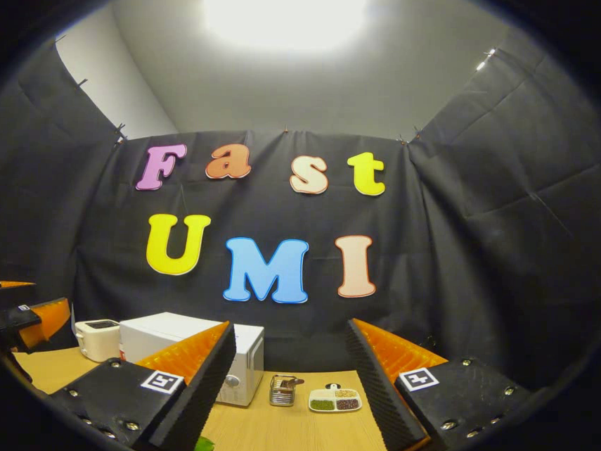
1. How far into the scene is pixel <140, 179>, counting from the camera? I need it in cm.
Estimated at 97.1 centimetres.
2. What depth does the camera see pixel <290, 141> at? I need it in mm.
That's 1114 millimetres.
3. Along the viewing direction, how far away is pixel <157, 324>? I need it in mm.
Looks like 560 millimetres.
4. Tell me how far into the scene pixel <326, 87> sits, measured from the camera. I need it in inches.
Roughly 74.0 inches.
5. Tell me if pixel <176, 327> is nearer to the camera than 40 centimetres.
No.
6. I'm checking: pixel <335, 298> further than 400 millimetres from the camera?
Yes.
